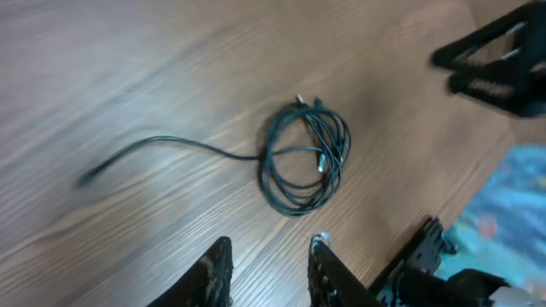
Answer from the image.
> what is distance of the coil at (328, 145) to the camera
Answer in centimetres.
45.5 cm or so.
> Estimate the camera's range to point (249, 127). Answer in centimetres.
The depth is 39.8 cm.
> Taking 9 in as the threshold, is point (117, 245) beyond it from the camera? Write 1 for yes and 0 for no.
1
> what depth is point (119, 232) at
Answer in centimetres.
Its depth is about 32.0 cm.
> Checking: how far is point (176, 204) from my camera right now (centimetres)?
34.9 cm, roughly.
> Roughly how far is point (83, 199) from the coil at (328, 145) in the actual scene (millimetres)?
The distance is about 343 mm.
